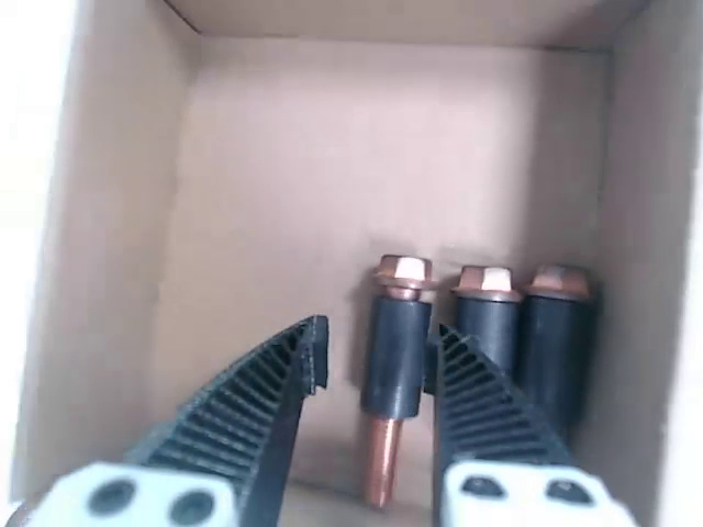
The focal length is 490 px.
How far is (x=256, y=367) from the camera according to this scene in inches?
4.54

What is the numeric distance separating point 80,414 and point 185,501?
9.4cm

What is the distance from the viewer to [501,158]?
0.514 ft

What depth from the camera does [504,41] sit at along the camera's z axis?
0.503ft

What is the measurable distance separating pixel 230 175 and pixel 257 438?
10.7cm

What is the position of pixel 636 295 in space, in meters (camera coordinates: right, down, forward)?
(0.065, 0.008, 0.117)

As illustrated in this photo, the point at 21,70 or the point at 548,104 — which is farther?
the point at 548,104

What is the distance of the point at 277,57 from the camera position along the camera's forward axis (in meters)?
0.172

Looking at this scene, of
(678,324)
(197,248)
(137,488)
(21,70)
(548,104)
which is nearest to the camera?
(137,488)

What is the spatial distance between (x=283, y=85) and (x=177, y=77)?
38 mm

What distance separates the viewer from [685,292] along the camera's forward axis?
0.097 m

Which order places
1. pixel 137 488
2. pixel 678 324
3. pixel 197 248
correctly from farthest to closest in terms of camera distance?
pixel 197 248 > pixel 678 324 > pixel 137 488

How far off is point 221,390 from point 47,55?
0.321 feet

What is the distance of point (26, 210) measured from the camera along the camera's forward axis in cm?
12.6

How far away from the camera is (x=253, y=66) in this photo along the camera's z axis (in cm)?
17.4

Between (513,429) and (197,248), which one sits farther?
(197,248)

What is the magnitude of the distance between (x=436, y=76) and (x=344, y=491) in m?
0.138

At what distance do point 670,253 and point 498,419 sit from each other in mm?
51

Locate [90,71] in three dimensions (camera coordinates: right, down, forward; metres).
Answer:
(-0.075, -0.053, 0.137)

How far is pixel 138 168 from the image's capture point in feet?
0.527

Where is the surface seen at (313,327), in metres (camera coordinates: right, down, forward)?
(-0.013, 0.017, 0.132)

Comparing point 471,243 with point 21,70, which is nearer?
point 21,70

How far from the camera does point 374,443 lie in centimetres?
15.2
